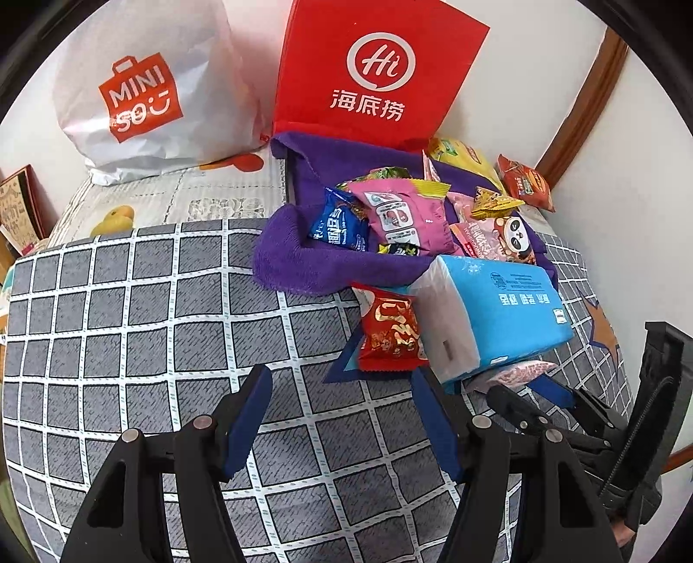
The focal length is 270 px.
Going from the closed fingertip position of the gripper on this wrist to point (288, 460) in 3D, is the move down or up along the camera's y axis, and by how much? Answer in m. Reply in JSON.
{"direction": "down", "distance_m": 0.061}

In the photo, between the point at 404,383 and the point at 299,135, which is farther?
the point at 299,135

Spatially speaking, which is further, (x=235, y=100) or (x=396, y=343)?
(x=235, y=100)

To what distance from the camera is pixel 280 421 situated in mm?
150

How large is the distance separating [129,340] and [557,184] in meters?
0.919

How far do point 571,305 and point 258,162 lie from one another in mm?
506

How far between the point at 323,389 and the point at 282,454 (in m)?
0.051

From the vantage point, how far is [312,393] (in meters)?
0.165

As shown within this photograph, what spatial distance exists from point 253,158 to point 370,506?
1.243ft

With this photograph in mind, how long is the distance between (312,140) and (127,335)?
0.291m

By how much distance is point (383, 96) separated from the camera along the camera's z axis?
261 millimetres

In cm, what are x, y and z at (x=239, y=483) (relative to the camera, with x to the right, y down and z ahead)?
(-6.0, 10.7, 12.1)

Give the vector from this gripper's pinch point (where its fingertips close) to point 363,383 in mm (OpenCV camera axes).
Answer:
(15, 22, 46)

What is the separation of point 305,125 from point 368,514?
15.54 inches

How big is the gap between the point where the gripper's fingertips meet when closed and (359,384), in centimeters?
5.2

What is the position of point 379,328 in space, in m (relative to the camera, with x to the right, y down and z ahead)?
(0.025, 0.018, 0.180)

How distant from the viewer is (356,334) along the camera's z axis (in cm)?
19.5

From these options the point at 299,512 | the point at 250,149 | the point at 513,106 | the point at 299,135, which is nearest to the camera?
the point at 299,512

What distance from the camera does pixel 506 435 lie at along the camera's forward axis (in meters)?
0.063

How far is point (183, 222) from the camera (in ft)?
0.648

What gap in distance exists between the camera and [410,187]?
213 mm

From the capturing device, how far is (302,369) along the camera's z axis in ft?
0.565

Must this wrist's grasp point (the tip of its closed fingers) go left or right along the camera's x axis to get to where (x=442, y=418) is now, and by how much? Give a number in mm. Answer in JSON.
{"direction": "right", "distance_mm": 34}

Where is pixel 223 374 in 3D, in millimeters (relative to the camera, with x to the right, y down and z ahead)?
(-77, 48, 157)

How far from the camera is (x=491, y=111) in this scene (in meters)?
0.395

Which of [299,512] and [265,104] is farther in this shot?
[265,104]

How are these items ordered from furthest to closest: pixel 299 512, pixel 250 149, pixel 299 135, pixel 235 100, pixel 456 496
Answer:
pixel 250 149, pixel 299 135, pixel 235 100, pixel 456 496, pixel 299 512
